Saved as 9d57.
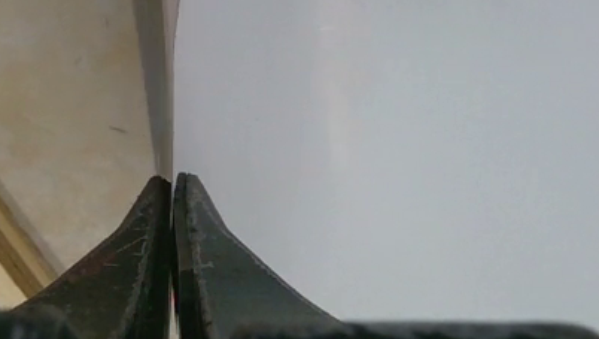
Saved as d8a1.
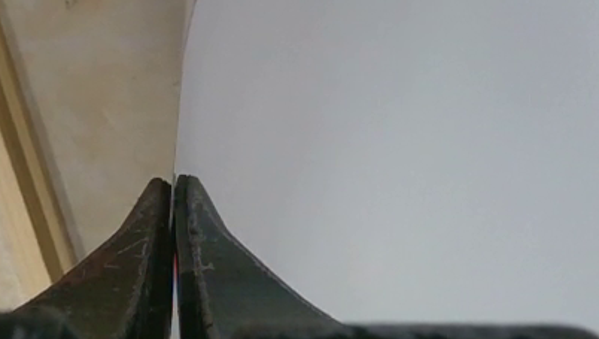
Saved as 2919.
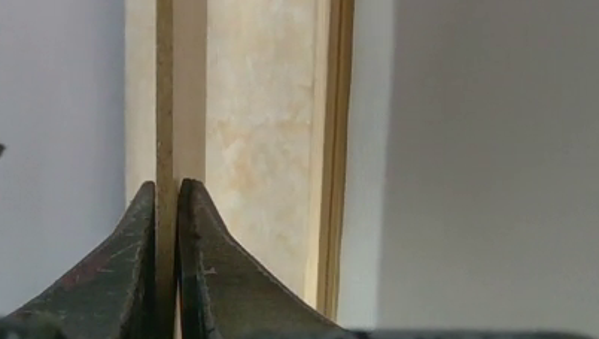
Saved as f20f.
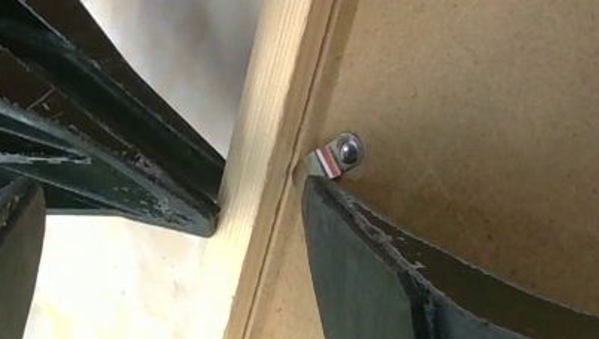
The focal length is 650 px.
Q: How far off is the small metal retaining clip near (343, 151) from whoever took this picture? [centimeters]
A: It's roughly 14.9 cm from the lens.
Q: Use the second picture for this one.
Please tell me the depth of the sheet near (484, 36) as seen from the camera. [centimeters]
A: It's roughly 25.8 cm from the lens.
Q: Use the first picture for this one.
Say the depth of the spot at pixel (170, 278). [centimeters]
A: Close to 9.9 cm.
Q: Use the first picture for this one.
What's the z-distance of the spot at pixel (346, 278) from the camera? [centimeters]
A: Estimated at 28.0 cm.
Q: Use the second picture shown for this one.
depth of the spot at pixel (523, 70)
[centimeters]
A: Estimated at 26.4 cm.
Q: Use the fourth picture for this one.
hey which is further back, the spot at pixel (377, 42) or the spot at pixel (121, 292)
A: The more distant is the spot at pixel (121, 292).
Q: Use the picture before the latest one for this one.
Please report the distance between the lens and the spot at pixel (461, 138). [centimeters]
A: It's about 36.0 cm away.
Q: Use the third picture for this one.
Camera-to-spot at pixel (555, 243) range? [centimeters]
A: 32.0 cm or so.
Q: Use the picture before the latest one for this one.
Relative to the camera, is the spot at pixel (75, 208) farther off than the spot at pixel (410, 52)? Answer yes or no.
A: Yes.
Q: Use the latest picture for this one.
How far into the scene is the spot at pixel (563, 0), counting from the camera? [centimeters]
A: I'd say 11.7 cm.
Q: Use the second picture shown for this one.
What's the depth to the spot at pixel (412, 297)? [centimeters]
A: It's roughly 28.7 cm from the lens.
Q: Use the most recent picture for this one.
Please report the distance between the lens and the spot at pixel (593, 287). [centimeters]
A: It's roughly 11.9 cm from the lens.
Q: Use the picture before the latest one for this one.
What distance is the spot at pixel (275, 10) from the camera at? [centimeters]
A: The camera is 50.8 cm from the spot at pixel (275, 10).
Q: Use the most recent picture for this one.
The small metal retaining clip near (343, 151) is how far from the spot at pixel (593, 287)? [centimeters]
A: About 5.4 cm.
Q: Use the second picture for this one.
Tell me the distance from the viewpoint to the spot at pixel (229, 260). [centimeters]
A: It's about 9.6 cm away.
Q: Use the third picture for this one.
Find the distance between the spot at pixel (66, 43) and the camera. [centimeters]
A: About 86.2 cm from the camera.
